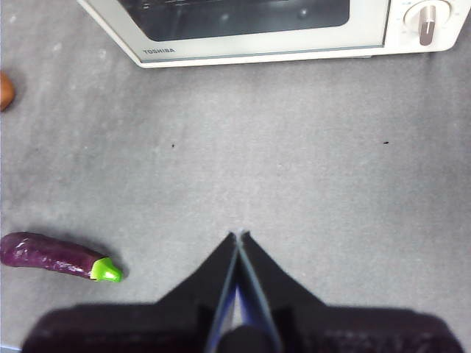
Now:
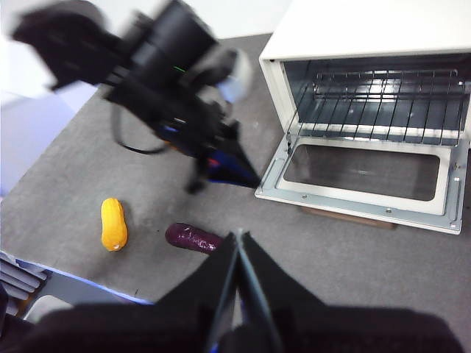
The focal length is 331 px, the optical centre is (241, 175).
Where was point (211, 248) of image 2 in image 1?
[60, 266]
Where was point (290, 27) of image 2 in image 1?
out of view
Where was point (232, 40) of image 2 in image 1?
out of view
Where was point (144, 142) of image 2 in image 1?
out of view
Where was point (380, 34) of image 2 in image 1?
out of view
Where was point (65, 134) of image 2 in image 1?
out of view
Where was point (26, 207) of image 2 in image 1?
out of view
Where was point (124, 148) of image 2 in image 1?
out of view
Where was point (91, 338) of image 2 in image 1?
on the gripper
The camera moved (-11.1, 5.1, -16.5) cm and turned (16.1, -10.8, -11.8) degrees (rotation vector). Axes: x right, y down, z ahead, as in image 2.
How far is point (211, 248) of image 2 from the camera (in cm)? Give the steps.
In image 1: (60, 266)
Lens distortion: small
Corrected for the turn = (60, 266) rotated by (-16.1, 10.8, 11.8) degrees = (96, 328)
Disparity in x = 96 - 211 = -115 px
Pixels from centre = 96 - 241 = -145 px
Depth = (focal length * move right - pixels from centre * move ahead) / disparity = (331 * (-11.1) - (-145) * (-16.5)) / (-115) = (-3674.1 - 2392.5) / (-115) = -6066.6 / (-115) = 52.8 cm
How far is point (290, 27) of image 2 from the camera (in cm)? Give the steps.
In image 1: out of view, so can't triangulate
Depth by eye ≈ 52.7 cm
